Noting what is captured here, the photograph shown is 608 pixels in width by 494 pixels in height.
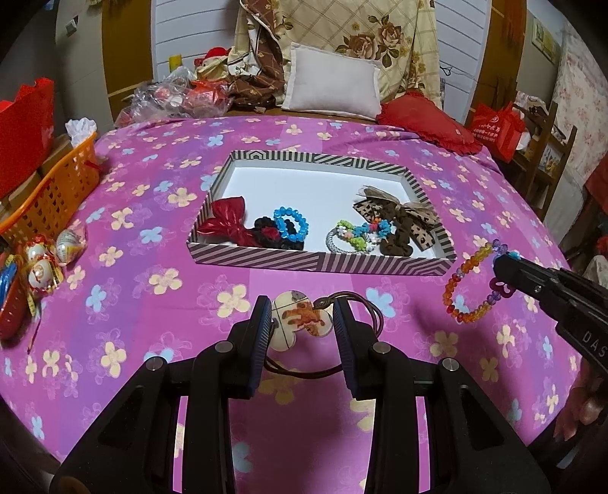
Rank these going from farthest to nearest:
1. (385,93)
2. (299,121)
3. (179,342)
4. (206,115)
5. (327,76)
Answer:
1. (385,93)
2. (327,76)
3. (206,115)
4. (299,121)
5. (179,342)

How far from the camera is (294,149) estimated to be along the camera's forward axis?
0.45 metres

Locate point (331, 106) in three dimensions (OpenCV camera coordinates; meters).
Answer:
(0.123, -0.554, 0.790)

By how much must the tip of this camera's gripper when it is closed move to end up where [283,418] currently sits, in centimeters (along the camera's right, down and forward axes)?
(-1.4, 11.2, 3.3)

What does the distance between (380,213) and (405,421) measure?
0.30 meters

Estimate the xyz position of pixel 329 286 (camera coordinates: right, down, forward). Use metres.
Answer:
(0.032, 0.043, 0.259)

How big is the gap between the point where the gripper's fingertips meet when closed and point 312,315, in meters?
0.008

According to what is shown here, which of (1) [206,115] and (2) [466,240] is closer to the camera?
(2) [466,240]

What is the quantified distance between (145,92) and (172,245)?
723 mm

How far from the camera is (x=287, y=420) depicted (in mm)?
162

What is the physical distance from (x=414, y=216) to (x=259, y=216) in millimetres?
224

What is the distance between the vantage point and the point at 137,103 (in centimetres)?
54.2

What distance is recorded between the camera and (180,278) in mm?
248

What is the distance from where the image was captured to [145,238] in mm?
283

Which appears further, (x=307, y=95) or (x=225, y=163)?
(x=307, y=95)

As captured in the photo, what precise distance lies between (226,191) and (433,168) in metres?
0.49

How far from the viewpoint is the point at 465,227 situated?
0.36 m

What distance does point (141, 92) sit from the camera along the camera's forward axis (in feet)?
1.74

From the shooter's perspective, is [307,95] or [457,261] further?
[307,95]

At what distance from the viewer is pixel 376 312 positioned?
9.29 inches

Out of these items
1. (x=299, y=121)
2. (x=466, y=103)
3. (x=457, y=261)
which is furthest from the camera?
(x=466, y=103)

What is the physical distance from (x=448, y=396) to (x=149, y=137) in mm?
770

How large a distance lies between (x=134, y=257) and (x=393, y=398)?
0.33m

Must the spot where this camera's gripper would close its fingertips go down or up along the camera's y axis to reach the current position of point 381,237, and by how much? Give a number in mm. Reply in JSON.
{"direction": "up", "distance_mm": 49}

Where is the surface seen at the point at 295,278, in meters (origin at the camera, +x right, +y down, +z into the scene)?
(-0.005, 0.034, 0.262)

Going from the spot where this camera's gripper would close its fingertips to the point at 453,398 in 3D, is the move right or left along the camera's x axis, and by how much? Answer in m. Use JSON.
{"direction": "right", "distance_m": 0.046}

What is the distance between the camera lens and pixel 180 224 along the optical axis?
1.007ft
